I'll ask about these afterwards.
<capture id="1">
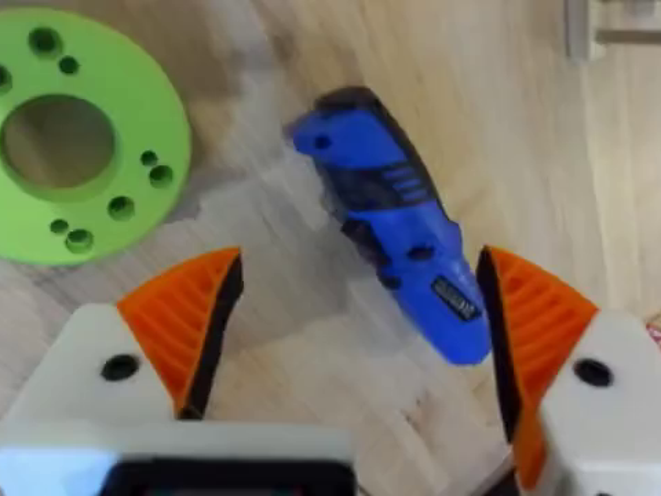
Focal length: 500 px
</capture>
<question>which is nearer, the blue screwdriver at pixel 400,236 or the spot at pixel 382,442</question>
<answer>blue screwdriver at pixel 400,236</answer>
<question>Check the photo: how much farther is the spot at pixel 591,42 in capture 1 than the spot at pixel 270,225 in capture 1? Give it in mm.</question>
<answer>48</answer>
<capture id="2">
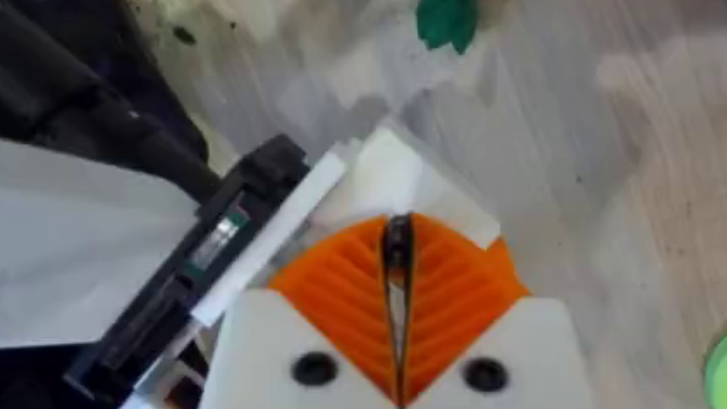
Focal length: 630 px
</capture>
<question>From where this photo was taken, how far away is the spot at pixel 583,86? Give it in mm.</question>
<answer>343</answer>
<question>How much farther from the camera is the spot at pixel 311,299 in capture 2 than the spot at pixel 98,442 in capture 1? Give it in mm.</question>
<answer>47</answer>
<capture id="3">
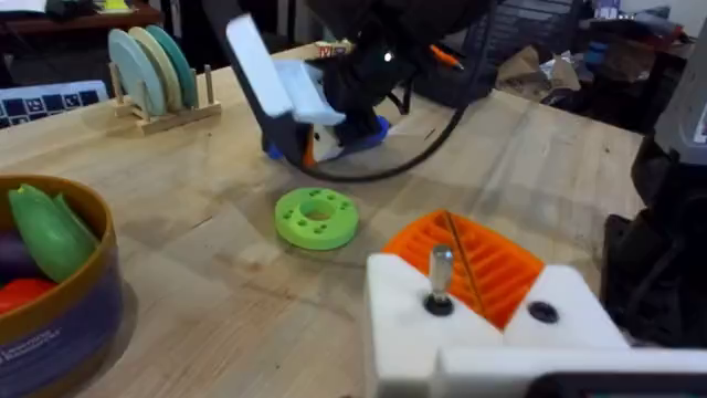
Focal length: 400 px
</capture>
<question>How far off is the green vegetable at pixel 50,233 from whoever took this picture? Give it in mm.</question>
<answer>262</answer>
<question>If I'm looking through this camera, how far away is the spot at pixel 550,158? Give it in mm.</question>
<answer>659</answer>
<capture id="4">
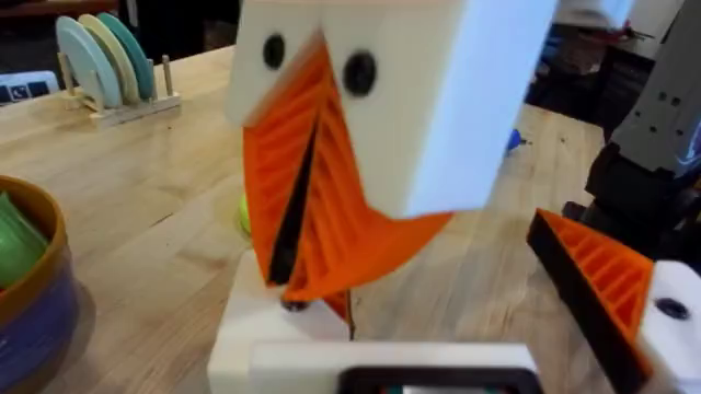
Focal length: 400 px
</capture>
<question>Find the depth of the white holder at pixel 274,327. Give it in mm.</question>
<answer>100</answer>
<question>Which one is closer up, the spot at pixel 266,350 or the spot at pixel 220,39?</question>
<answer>spot at pixel 266,350</answer>
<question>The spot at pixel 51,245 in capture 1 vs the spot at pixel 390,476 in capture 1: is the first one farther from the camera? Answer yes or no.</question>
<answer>no</answer>
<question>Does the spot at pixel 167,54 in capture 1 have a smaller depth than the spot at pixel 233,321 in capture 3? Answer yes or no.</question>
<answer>yes</answer>
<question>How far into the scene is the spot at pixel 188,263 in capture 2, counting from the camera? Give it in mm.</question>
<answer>195</answer>
